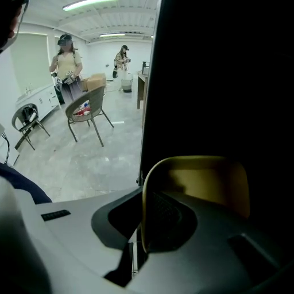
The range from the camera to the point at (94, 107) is 79.4 cm.
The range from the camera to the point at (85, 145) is 105.4 cm.
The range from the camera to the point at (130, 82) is 251.0 cm.
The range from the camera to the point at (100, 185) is 74.3 cm.
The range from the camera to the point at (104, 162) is 91.7 cm.
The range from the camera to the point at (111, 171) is 85.4 cm.
